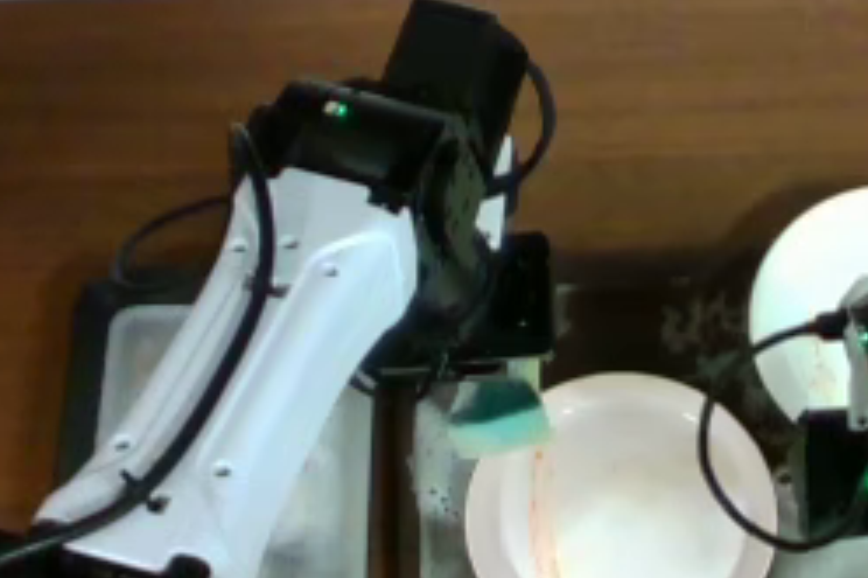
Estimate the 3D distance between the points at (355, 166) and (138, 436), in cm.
13.9
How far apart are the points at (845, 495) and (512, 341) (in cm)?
18.5
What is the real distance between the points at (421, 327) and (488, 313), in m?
0.039
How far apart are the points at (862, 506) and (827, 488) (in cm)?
2.0
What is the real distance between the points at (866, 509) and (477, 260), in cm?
23.5
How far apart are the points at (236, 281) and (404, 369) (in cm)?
22.7
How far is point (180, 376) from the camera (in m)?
0.536
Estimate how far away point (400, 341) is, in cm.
78.4
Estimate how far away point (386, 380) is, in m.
0.796
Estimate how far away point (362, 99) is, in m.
0.622
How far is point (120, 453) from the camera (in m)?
0.516
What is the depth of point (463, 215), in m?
0.650
